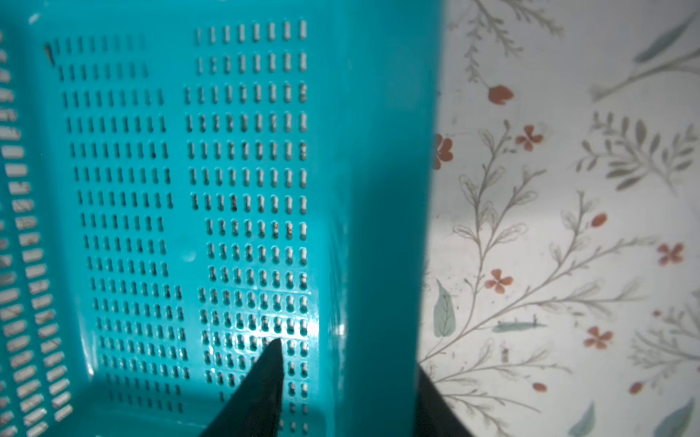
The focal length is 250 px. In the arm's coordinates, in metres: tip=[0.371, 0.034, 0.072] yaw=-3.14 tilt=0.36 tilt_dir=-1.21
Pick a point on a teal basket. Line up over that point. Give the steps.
Teal basket: pixel (217, 140)
Spot straight below the gripper: (353, 289)
Offset right in the image ≈ -0.084 m
Offset up in the image ≈ 0.084 m
Image right, in the arm's axes = (cos(yaw), sin(yaw)) = (cos(-3.14), sin(-3.14)) = (-1.000, -0.002)
Image up, in the arm's axes = (-sin(yaw), cos(yaw)) = (0.002, -1.000)
Move = offset right × image right + offset up × image up = -0.084 × (-1.000, -0.002) + 0.084 × (0.002, -1.000) = (0.084, -0.084) m
New position = tip + move = (0.371, 0.034) + (0.084, -0.084) = (0.455, -0.050) m
Distance to move = √(0.084² + (-0.084)²) = 0.119 m
Lined up before moving (within 0.02 m)? 0.119 ≥ 0.02, so no
